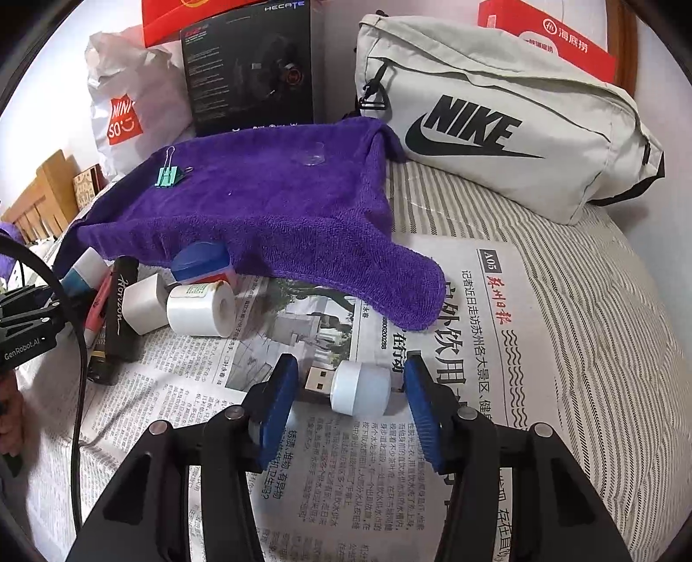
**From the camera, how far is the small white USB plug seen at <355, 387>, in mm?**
99 mm

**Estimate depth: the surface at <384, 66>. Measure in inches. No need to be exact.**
9 in

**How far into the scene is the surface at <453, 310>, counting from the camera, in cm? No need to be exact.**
14 cm

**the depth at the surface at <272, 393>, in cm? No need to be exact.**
9 cm

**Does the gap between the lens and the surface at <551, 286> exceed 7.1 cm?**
Yes

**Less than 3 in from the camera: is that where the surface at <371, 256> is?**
No

